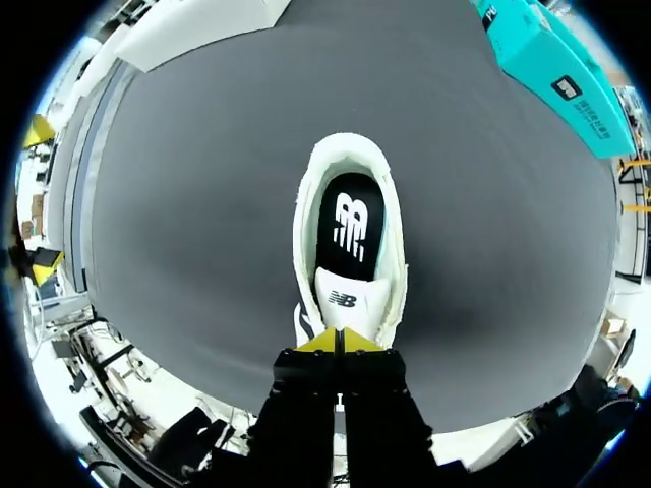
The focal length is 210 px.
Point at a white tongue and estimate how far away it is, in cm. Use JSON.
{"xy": [353, 304], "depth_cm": 13.1}
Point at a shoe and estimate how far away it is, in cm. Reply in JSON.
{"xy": [349, 249], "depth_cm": 19.2}
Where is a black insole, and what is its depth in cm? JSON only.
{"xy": [351, 214], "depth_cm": 18.4}
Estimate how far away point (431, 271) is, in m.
0.236
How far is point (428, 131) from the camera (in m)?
0.213
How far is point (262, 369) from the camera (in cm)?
26.3
